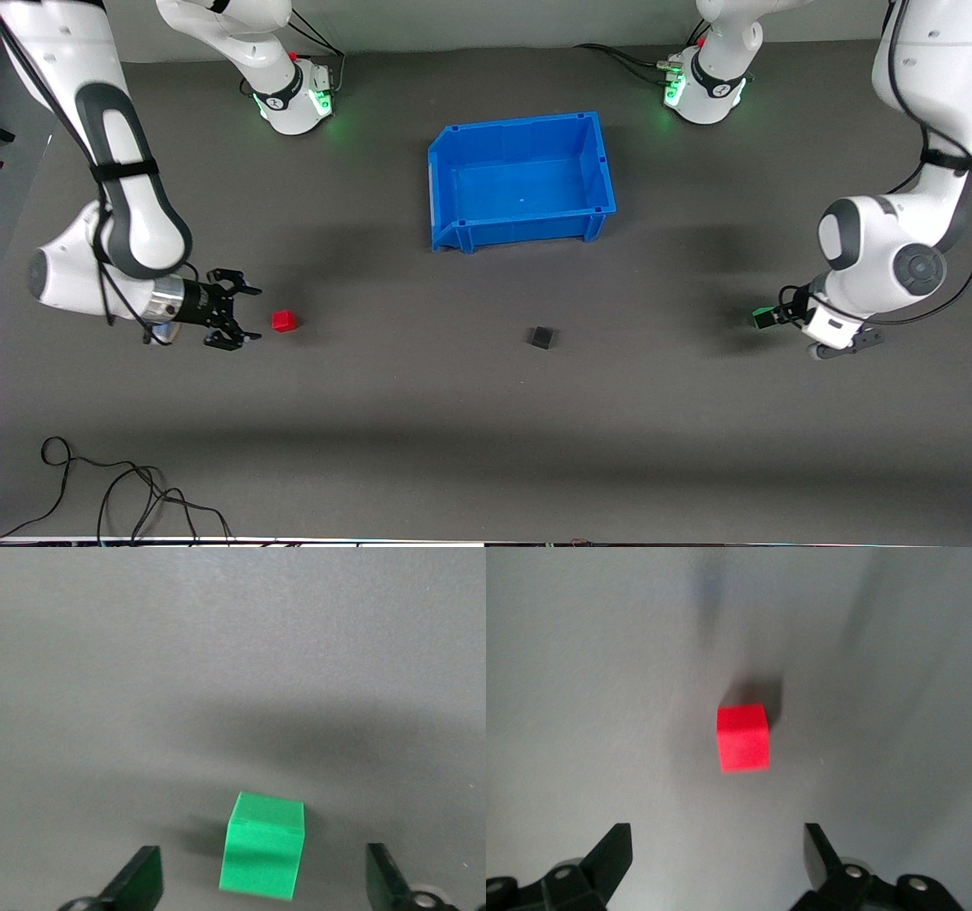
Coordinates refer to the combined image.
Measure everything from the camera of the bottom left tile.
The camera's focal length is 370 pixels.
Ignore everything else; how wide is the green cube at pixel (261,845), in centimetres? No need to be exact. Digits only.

3

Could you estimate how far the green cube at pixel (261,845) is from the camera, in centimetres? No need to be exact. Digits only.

16

